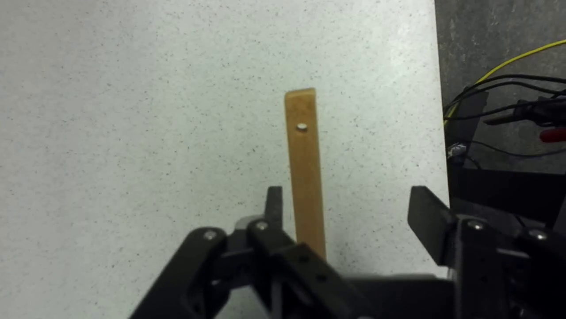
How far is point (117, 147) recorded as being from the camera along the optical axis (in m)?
0.32

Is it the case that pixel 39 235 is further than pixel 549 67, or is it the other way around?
pixel 549 67

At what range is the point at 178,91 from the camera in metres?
0.31

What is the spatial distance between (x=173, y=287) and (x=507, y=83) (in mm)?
1324

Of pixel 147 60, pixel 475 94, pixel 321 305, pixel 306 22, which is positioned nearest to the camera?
pixel 321 305

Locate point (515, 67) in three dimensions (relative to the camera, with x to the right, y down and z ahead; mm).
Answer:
(804, -322, 1126)

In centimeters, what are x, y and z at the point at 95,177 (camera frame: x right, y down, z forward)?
(-18.7, 1.7, 32.1)

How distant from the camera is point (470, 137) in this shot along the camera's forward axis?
3.566ft

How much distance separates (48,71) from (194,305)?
0.35m

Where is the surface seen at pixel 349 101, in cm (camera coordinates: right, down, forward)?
(5.7, -5.2, 28.7)

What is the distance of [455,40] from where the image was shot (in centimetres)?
115.3

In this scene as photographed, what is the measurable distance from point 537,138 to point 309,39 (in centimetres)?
114.6

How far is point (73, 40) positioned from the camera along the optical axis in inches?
12.78

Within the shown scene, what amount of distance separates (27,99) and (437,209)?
38.9 centimetres

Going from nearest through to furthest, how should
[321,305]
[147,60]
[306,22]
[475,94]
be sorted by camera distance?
1. [321,305]
2. [306,22]
3. [147,60]
4. [475,94]

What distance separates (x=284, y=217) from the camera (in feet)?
0.96

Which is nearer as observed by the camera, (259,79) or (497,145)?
(259,79)

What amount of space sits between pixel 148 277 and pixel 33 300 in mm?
128

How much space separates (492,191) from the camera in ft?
2.38

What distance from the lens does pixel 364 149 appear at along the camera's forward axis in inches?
11.21

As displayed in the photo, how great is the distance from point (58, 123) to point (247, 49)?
206 millimetres

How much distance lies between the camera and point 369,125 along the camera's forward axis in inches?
11.19

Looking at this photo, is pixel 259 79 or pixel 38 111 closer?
pixel 259 79
